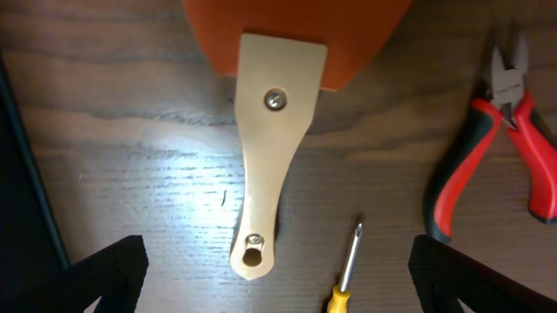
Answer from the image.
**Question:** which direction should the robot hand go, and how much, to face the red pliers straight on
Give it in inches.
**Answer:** Right by 4.1 inches, up by 1.5 inches

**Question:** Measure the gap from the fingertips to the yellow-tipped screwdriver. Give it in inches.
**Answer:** ~4.0 inches

